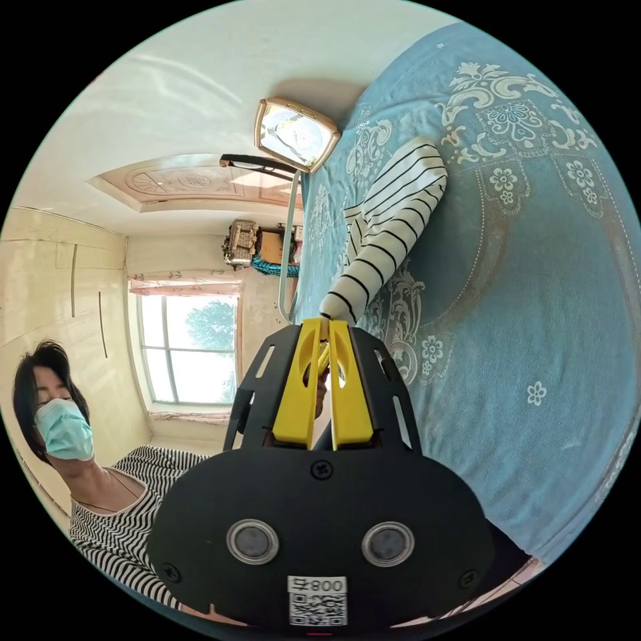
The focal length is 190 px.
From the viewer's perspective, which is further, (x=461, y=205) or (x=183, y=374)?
(x=183, y=374)

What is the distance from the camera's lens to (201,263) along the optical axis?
3373 mm

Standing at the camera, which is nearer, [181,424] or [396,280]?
[396,280]

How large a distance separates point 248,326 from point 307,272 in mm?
3441

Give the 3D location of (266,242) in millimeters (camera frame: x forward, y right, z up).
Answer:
(3010, -1007, 1455)

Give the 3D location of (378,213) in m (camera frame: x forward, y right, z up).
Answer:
(0.467, 0.159, 0.319)

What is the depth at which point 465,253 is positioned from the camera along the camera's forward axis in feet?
0.822

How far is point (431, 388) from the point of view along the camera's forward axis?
30.7 centimetres

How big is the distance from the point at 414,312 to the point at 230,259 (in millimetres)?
3102

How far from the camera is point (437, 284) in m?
0.313

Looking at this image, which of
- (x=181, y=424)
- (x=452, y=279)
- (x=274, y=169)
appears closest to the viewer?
(x=452, y=279)

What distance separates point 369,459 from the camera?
0.047 meters

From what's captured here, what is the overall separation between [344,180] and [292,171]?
92.1cm

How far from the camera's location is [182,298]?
3.653 meters

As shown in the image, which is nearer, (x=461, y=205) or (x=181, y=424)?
(x=461, y=205)

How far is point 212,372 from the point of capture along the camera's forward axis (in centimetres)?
436.7

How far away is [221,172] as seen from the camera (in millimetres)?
1384

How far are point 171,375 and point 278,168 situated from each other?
532.4cm

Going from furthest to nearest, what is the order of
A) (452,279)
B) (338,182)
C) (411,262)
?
(338,182) > (411,262) > (452,279)

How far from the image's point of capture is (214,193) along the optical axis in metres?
1.880

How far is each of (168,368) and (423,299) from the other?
5.710 metres

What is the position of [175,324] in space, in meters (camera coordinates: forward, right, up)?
(3.742, -3.630, 0.008)

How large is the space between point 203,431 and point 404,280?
5.548 metres
